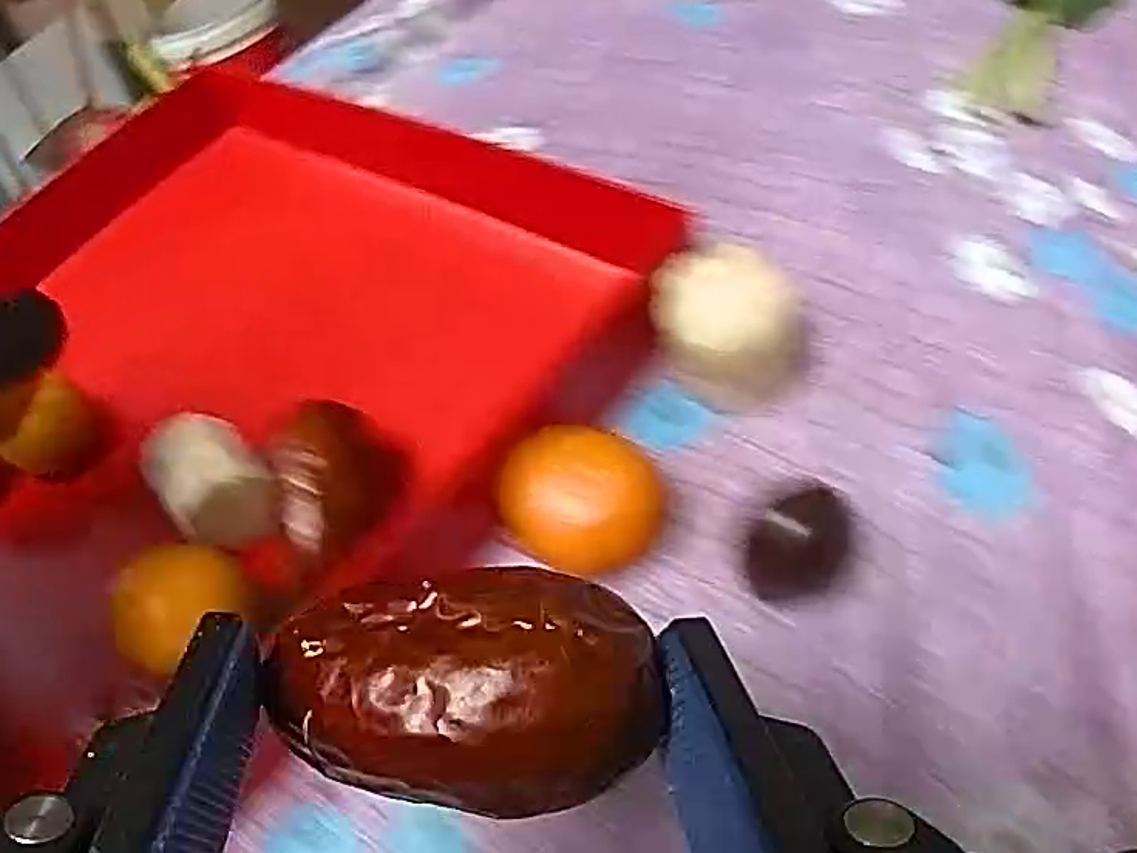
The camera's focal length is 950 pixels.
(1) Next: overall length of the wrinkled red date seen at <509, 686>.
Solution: Approximately 0.047 m
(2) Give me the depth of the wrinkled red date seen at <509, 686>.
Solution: Approximately 0.103 m
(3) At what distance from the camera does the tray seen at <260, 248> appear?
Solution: Approximately 0.332 m
